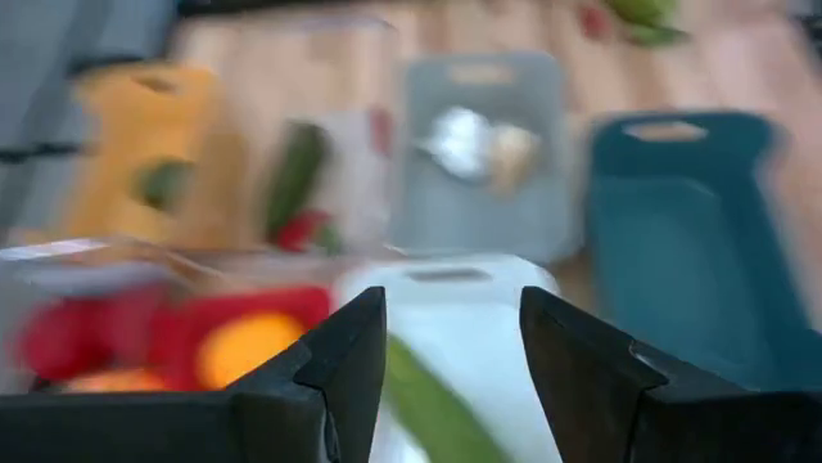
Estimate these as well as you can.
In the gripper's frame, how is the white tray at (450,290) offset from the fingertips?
right by 1.5 centimetres; down by 9.0 centimetres; forward by 18.5 centimetres
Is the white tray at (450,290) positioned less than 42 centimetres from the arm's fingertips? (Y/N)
Y
